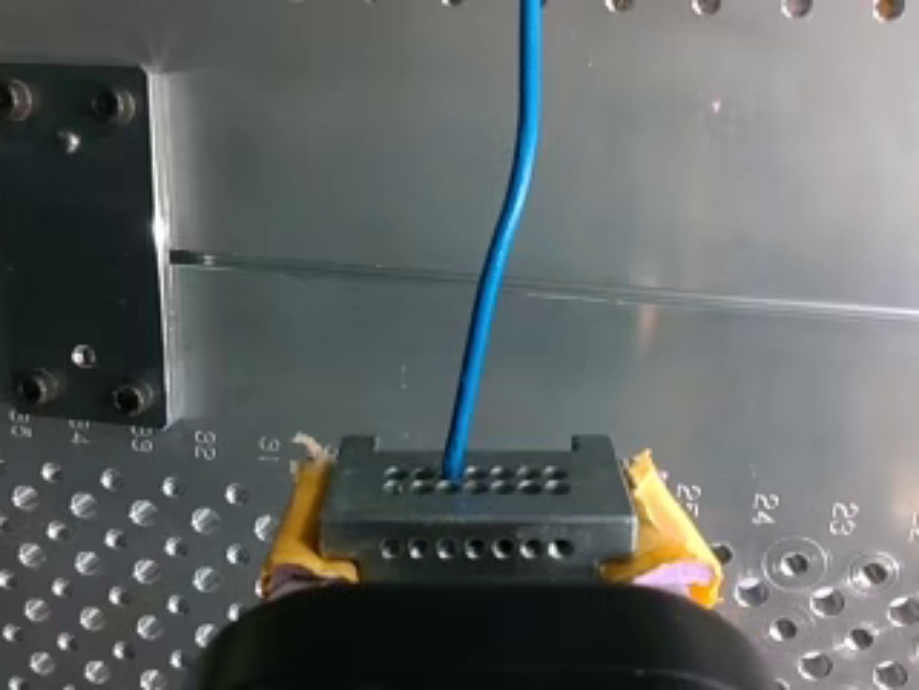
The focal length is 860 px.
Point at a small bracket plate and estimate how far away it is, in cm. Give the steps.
Location: (70, 113)
Edge pixels: (64, 66), (97, 421)
Size in pixels = √((97 - 64)² + (421 - 66)²) = 357 px
Real size ≈ 9.8 cm
Distance = focal length · real size / size in pixels = 860 · 9.8 / 357 = 23.6 cm
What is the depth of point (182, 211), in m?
0.24
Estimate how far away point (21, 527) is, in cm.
27.6
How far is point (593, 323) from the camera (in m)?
0.23
